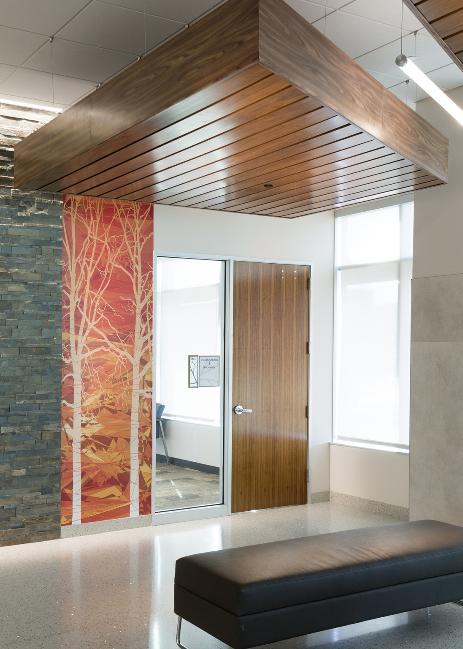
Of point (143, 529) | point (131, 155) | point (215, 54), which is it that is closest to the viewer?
point (215, 54)

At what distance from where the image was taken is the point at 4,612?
3889mm

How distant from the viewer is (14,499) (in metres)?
5.25

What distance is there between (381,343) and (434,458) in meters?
1.92

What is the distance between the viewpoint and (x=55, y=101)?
5305 millimetres

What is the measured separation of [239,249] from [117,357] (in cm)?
174

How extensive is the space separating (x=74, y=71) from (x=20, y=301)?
6.44ft

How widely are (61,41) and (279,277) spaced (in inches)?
133

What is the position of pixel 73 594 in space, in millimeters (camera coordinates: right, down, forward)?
(-1074, 1832, 4180)

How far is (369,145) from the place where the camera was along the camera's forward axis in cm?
370

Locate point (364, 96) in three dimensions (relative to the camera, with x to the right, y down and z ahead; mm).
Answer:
(741, -1268, 3430)

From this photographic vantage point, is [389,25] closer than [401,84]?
Yes

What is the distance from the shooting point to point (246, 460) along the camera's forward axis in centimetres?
646

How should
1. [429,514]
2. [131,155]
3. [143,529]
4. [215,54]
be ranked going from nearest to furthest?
[215,54] < [131,155] < [429,514] < [143,529]

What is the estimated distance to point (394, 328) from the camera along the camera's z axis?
6477 millimetres

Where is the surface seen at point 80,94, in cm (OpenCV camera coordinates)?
(-126, -191, 513)

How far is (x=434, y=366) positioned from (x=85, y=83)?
3.57 metres

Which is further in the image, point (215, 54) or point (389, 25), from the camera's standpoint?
point (389, 25)

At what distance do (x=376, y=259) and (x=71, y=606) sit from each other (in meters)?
4.54

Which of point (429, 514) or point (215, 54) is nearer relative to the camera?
point (215, 54)

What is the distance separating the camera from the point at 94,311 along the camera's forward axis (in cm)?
571

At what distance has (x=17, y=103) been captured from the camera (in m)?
5.39

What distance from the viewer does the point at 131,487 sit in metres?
5.84
